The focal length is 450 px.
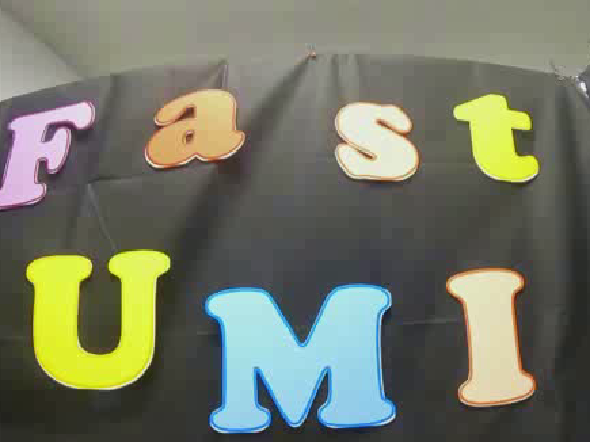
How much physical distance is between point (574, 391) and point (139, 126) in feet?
3.84

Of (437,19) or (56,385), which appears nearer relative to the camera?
(56,385)

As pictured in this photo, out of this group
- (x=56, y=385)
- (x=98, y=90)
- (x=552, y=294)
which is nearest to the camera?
(x=56, y=385)

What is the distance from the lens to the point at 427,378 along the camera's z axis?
745 mm

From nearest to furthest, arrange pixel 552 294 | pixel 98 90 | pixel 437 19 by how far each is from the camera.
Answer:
1. pixel 552 294
2. pixel 98 90
3. pixel 437 19

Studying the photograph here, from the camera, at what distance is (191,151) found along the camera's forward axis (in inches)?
37.39

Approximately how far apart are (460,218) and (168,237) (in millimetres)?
615

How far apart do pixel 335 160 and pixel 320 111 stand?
16.8cm

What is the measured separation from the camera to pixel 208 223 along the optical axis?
2.912 ft

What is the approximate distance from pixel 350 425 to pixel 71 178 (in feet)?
2.77

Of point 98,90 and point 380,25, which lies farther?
point 380,25

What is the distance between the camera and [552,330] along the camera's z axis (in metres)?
0.78

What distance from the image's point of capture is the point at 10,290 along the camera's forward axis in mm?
788

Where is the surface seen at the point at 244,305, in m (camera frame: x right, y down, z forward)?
(-0.096, 0.180, 0.812)

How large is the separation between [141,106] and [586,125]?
46.72 inches

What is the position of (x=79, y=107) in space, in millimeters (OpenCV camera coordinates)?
(-527, -353, 978)

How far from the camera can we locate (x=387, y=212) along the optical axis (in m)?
0.92

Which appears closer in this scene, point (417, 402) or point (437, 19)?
point (417, 402)

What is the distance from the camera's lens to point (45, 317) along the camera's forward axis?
2.527 feet

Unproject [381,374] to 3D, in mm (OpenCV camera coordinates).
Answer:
(163, 318, 752)

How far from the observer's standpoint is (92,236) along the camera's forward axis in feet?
2.80

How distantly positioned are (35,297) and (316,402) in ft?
2.04

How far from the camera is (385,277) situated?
33.30 inches
